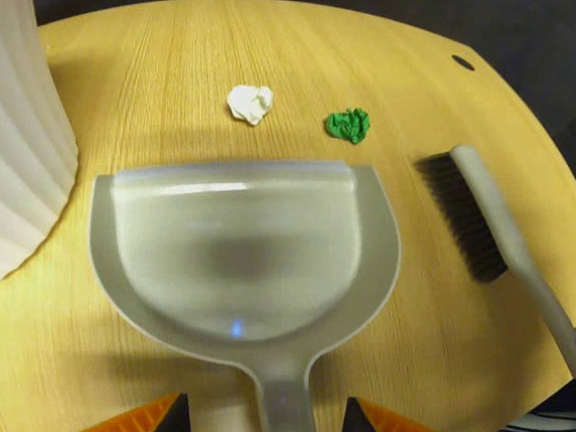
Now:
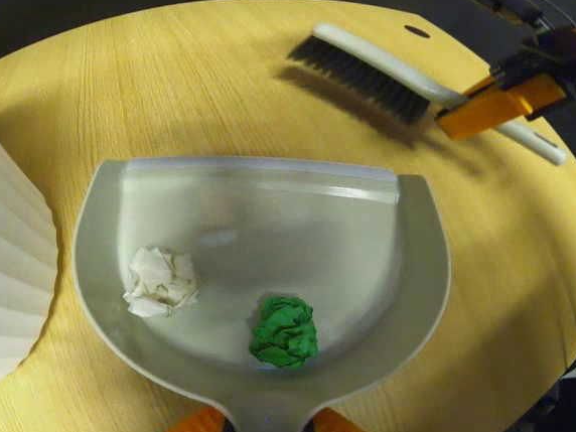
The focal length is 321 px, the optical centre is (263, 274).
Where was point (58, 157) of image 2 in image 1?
[98, 110]
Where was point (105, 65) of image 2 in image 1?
[161, 42]
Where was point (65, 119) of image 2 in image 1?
[113, 79]
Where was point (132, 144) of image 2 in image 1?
[164, 111]
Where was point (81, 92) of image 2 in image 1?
[134, 59]
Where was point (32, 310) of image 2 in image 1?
[44, 216]
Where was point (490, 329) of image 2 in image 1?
[445, 334]
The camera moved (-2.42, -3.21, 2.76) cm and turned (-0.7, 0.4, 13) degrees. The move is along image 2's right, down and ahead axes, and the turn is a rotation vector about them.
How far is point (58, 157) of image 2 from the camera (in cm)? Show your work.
Match in image 1: (98, 110)
Lens distortion: too large to triangulate
Estimated depth ~ 18.2 cm
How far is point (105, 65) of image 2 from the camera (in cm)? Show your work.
Match in image 1: (161, 42)
Lens distortion: too large to triangulate
Estimated depth ~ 20.9 cm
